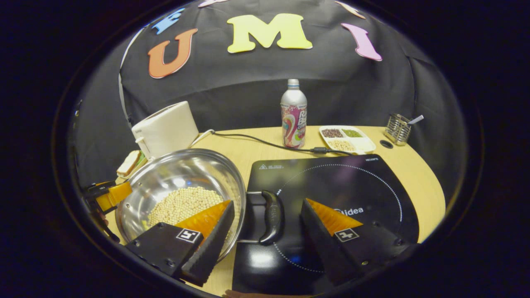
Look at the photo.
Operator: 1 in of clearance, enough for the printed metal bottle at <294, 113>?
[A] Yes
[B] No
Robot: B
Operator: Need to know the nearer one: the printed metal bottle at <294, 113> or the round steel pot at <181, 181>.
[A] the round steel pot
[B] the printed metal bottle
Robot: A
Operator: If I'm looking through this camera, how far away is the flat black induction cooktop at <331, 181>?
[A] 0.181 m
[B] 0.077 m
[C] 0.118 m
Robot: A
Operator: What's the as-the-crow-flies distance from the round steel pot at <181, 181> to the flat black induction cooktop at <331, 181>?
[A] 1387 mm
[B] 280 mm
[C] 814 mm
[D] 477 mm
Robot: B
